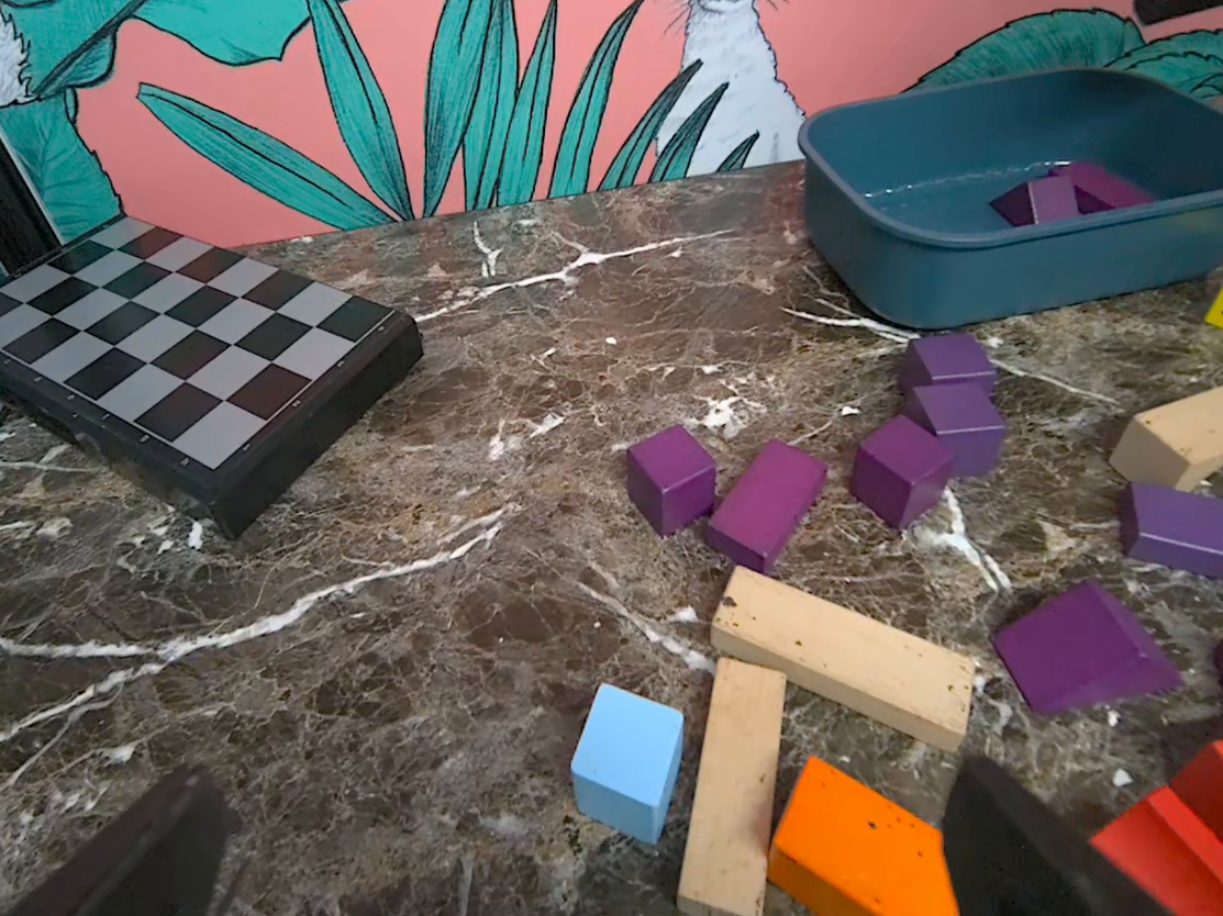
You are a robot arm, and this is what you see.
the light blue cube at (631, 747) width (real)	31 mm.
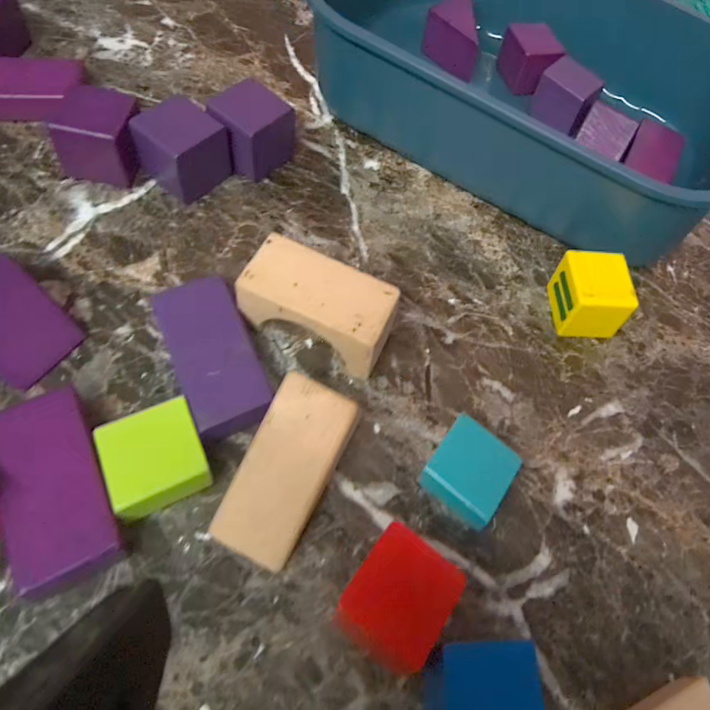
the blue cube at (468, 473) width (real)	29 mm.
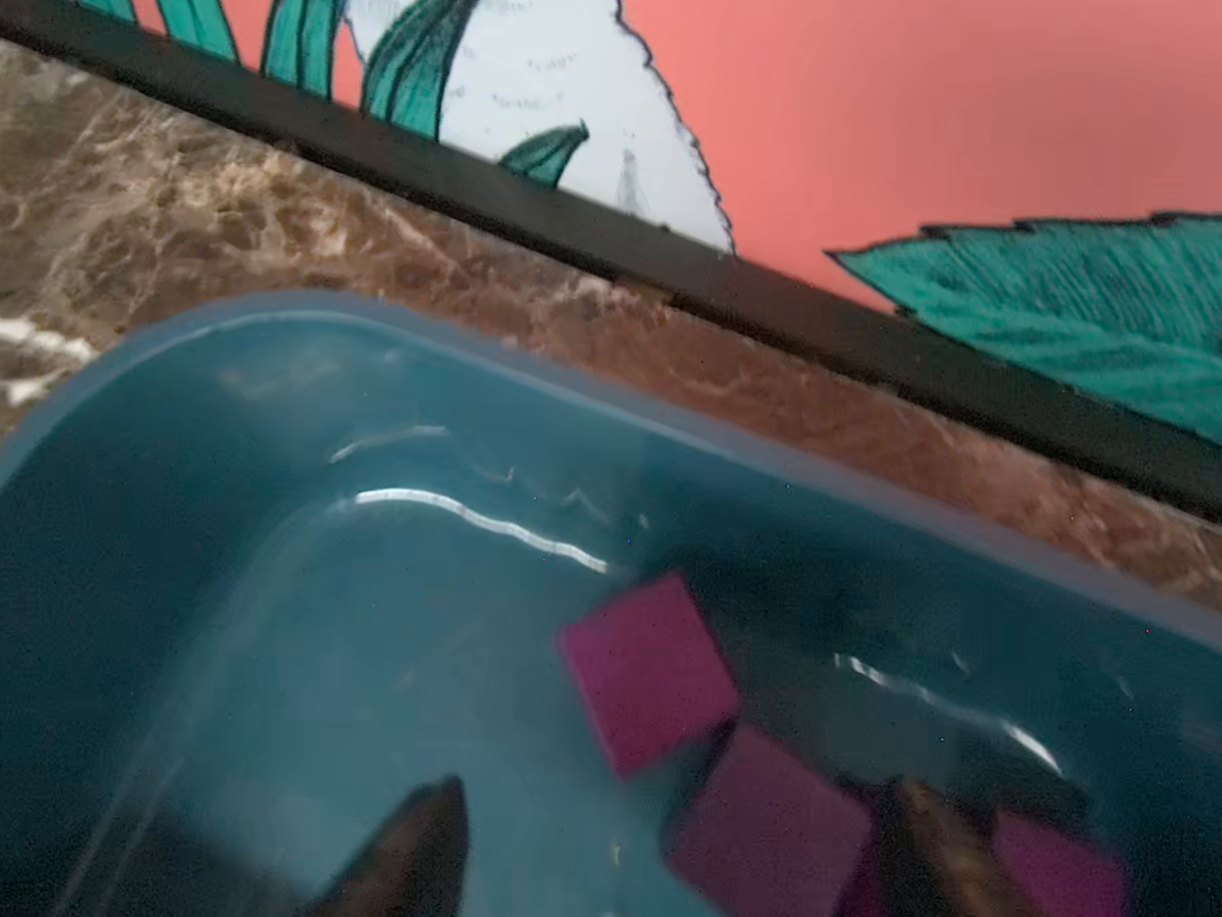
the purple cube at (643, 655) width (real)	28 mm.
